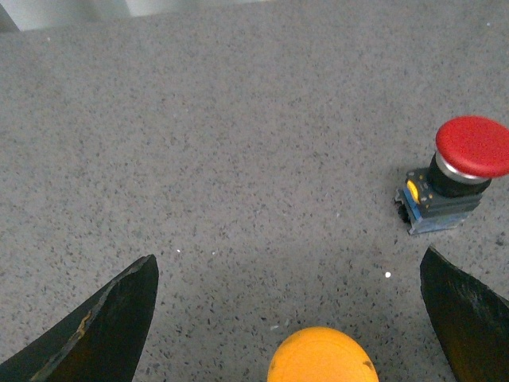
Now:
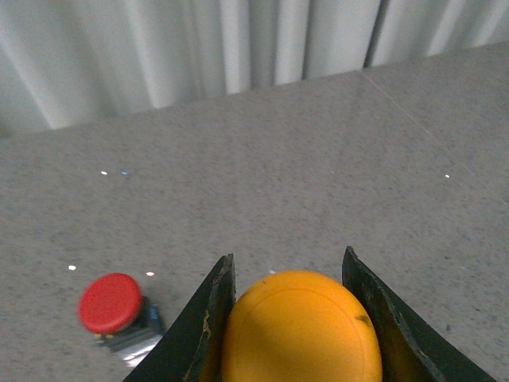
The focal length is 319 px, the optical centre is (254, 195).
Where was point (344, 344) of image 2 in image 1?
moved
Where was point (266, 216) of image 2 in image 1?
out of view
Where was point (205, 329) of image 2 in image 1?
on the gripper
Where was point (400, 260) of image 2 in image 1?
out of view
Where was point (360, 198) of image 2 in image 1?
out of view
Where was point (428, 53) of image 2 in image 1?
out of view
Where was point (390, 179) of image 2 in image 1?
out of view
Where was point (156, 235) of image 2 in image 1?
[413, 116]
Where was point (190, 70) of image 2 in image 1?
out of view
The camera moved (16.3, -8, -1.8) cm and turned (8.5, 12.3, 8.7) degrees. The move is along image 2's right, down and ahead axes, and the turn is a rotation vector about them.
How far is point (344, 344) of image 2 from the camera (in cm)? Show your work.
In image 1: it moved, so can't triangulate
Depth by eye: about 7.2 cm
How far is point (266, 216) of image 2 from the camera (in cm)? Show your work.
In image 1: out of view, so can't triangulate
Depth by eye: about 33.3 cm
